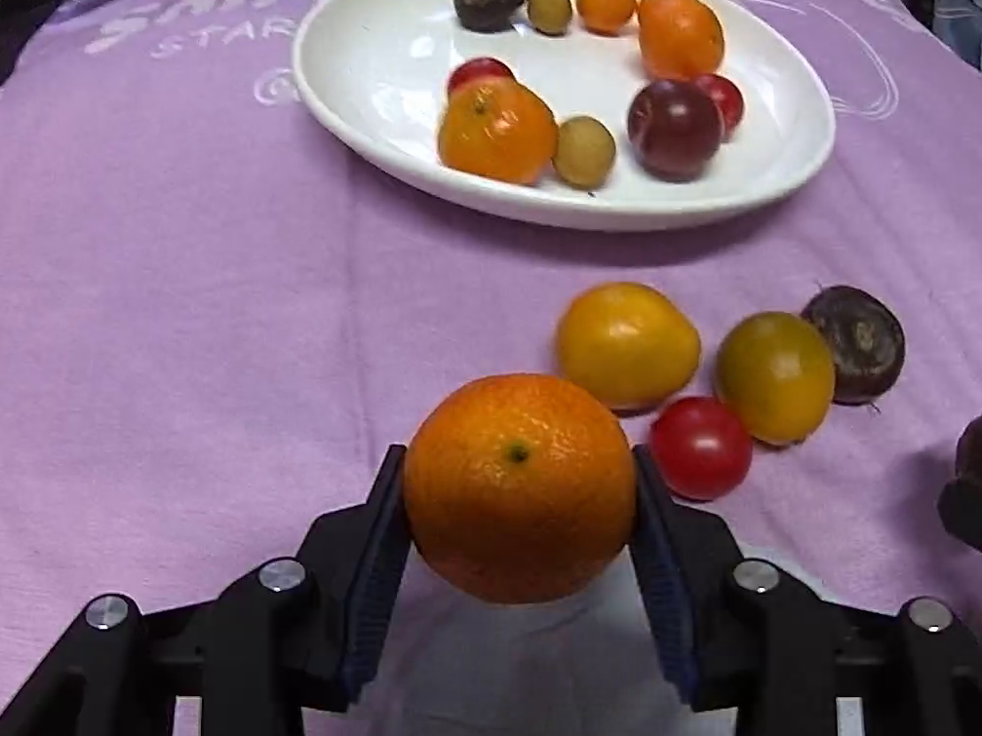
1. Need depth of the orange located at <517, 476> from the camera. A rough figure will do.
About 0.10 metres.
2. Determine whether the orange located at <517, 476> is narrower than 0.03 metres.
No.
